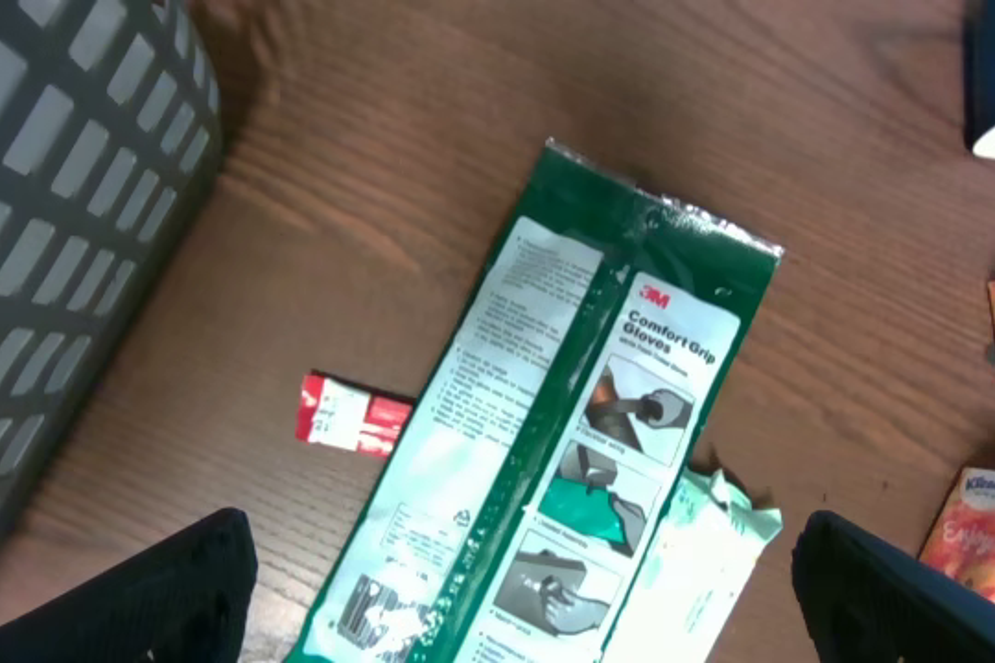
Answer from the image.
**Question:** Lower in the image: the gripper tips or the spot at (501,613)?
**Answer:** the spot at (501,613)

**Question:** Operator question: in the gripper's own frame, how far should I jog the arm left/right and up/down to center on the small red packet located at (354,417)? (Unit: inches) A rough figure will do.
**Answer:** 3 inches to the left, 4 inches down

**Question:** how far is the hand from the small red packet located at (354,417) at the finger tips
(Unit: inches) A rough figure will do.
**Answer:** 9 inches

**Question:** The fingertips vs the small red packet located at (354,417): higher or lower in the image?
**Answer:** lower

